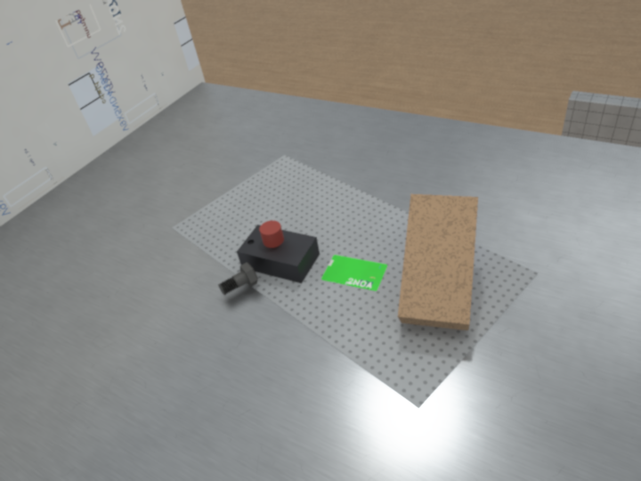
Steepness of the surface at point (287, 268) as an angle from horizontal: 89 deg
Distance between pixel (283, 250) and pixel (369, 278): 0.131 meters
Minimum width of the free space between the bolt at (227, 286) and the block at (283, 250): 0.006 meters
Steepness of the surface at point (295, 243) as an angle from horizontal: 0 deg
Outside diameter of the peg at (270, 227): 0.032 meters
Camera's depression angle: 42 deg
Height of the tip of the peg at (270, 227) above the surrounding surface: 0.026 meters
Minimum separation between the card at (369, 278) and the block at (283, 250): 0.022 meters
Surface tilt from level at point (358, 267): 0 deg
